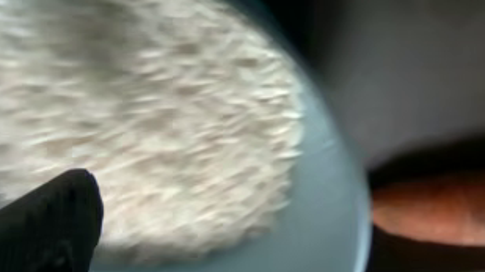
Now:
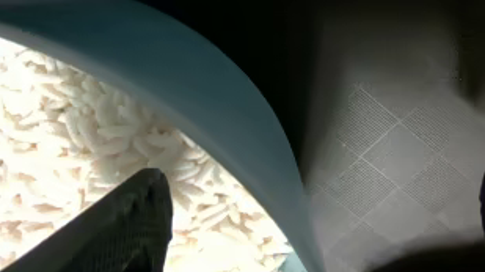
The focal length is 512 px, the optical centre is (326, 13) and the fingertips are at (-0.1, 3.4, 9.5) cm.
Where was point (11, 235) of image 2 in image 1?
[53, 155]
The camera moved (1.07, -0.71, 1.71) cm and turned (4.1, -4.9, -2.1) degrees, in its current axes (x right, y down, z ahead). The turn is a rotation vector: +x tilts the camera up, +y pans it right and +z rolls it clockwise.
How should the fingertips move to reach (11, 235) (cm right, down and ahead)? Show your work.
Same point in image 1: (53, 155)
Lens distortion: small
Without the rotation = (53, 155) rotated by (-4.1, 4.9, 2.1) degrees = (96, 179)
Disparity in x = 96 - 11 = 85 px
Pixels from centre = 96 - 326 = -230 px
Depth = (focal length × move right - pixels from centre × move ahead) / disparity = (512 × 1.07 - (-230) × 1.71) / 85 = (547.84 - (-393.3)) / 85 = 941.14 / 85 = 11.1 cm
Right of the camera = (x - centre x) × depth / focal length = (11 - 326) × 11.1 / 512 = -6.8 cm
Down from the camera = (y - centre y) × depth / focal length = (235 - 13) × 11.1 / 512 = 4.8 cm
From the fingertips = (right, down, depth) - fingertips = (-6.8, 4.8, 11.1) - (-0.1, 3.4, 9.5) = (-6.7, 1.4, 1.6) cm
If I closed now, would that point be between the fingertips? no
